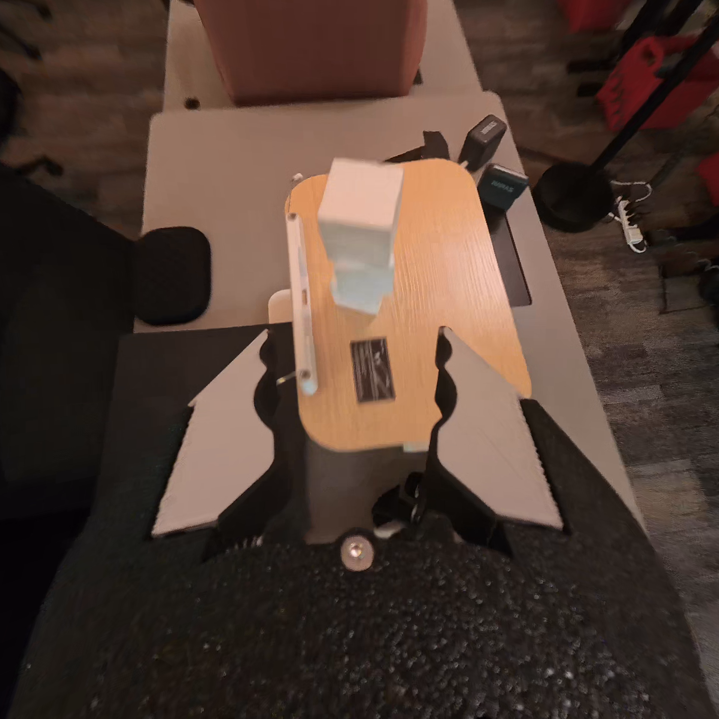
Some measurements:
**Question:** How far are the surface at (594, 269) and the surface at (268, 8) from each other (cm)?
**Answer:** 161.5

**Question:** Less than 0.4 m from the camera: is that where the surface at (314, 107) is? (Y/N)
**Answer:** N

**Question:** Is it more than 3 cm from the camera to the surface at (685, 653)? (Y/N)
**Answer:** Y

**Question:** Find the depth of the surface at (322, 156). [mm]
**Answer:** 619

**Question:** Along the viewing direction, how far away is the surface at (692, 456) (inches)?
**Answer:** 48.5

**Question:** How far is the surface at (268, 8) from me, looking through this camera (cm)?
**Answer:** 53.2

